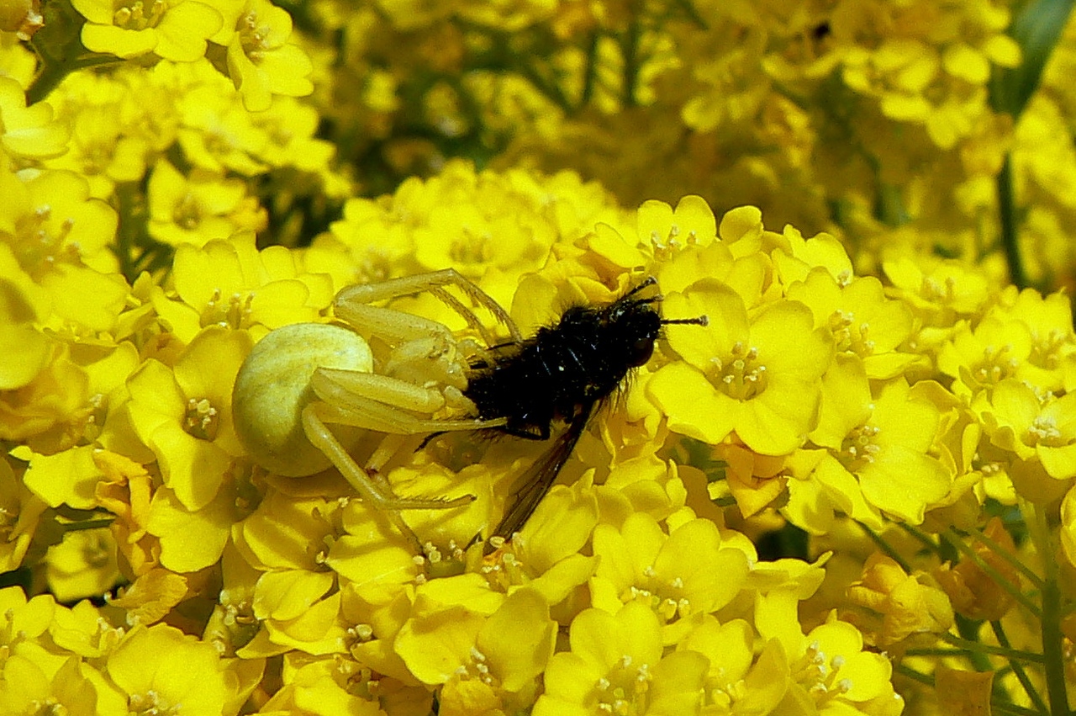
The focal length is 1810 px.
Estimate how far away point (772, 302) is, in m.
0.070
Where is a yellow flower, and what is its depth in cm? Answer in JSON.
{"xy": [191, 412], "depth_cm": 7.0}
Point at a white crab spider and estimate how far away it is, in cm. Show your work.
Pixel: (361, 389)
Edges: (243, 445), (506, 314)
Apparent size = √((506 - 243)² + (445 - 314)²) = 294 px
True size ≈ 1.1 cm
Depth = focal length × true size / apparent size = 1810 × 1.1 / 294 = 6.8 cm
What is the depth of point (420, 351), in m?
0.070
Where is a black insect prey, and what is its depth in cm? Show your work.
Pixel: (563, 382)
Edges: (492, 535), (651, 277)
Apparent size = √((651 - 492)² + (535 - 277)²) = 303 px
True size ≈ 1.1 cm
Depth = focal length × true size / apparent size = 1810 × 1.1 / 303 = 6.6 cm
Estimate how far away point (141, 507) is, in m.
0.067
